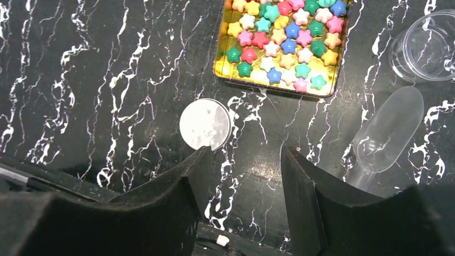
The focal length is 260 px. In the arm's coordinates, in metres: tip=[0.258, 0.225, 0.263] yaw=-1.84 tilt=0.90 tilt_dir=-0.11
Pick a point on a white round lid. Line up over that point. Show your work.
White round lid: at (205, 124)
Where the gripper would land: (276, 131)
Offset right in the picture ≈ -0.111 m
Offset up in the picture ≈ 0.012 m
Picture right, in the arm's axes = (cos(yaw), sin(yaw)) = (cos(-1.84), sin(-1.84)) = (-0.266, -0.964)
Picture up, in the arm's axes = (-sin(yaw), cos(yaw)) = (0.964, -0.266)
Move = offset right × picture right + offset up × picture up = -0.111 × (-0.266, -0.964) + 0.012 × (0.964, -0.266) = (0.041, 0.104) m
New position = tip + move = (0.258, 0.225) + (0.041, 0.104) = (0.299, 0.329) m
Distance to move = √(0.041² + 0.104²) = 0.112 m
Lined up before the move (within 0.02 m)? 0.112 ≥ 0.02, so no
